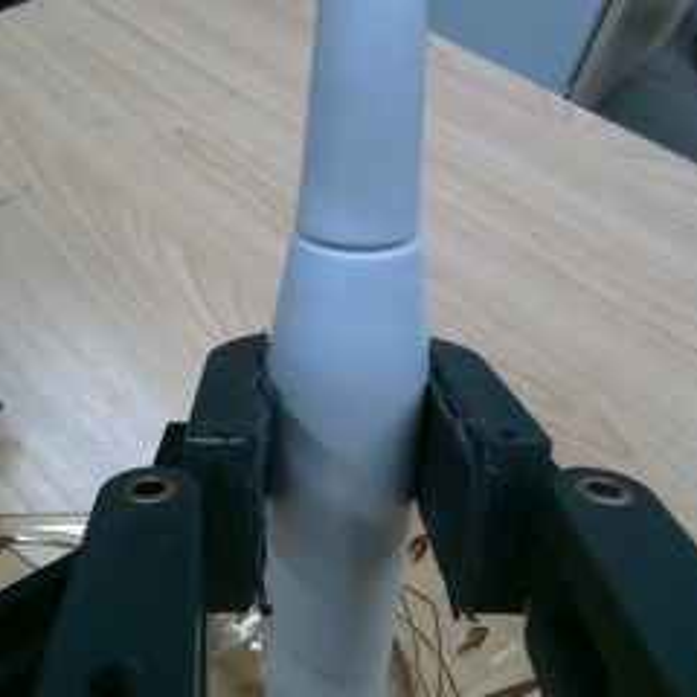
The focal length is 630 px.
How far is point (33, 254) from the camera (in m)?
0.27
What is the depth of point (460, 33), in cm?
135.6
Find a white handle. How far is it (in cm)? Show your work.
Pixel: (347, 361)
Endpoints: (268, 347), (428, 349)
Apparent span = sqrt((428 - 268)**2 + (349 - 347)**2) = 160 px
Real span ~ 2.2 cm
Depth = focal length * real span / apparent span = 630 * 2.2 / 160 = 8.7 cm
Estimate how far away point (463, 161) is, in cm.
32.0
